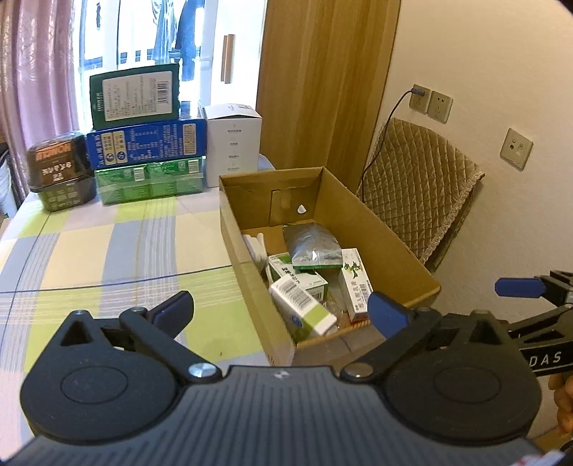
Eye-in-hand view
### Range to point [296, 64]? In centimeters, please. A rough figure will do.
Point [296, 64] has a depth from the camera of 71 centimeters.

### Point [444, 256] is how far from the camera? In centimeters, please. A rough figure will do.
The distance from the camera to point [444, 256] is 78 centimeters.

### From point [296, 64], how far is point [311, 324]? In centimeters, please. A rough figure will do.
Point [296, 64] and point [311, 324] sit about 77 centimeters from each other.

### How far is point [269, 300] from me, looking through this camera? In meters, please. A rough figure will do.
Point [269, 300] has a depth from the camera of 0.26 meters.

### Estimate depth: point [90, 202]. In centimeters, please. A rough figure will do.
From where the picture was taken, point [90, 202] is about 56 centimeters away.

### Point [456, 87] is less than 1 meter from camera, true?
yes

